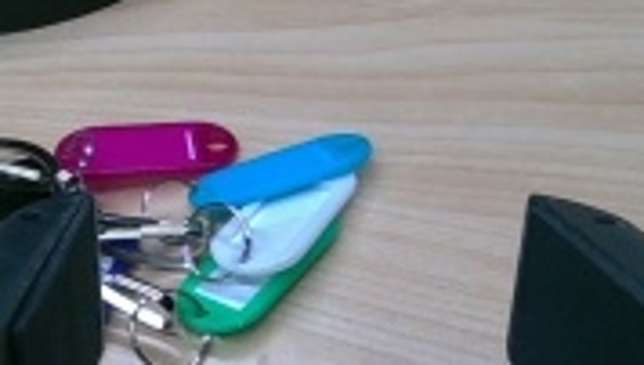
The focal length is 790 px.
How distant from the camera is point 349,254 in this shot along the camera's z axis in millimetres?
183

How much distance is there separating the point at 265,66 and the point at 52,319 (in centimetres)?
16.9

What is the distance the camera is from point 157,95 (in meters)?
0.234

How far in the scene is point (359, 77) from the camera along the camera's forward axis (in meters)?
0.233

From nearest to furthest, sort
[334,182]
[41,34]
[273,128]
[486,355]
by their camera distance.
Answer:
[486,355] → [334,182] → [273,128] → [41,34]

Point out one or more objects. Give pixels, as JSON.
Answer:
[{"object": "key ring", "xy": [168, 225]}]

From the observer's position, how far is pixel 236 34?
255 mm

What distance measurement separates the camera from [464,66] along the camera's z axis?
0.765 feet

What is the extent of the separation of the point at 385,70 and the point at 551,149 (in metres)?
0.055

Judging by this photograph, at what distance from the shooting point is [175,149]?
20.5 cm

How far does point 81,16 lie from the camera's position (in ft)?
0.891

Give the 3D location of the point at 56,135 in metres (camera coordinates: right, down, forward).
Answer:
(-0.077, -0.014, 0.223)

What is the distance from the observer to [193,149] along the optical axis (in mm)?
205

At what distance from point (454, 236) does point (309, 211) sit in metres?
0.034

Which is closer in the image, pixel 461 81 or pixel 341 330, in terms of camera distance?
pixel 341 330

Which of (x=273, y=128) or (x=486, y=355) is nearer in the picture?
(x=486, y=355)

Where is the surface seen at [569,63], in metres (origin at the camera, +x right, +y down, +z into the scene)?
(0.069, -0.033, 0.232)

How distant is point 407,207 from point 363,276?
0.024 metres
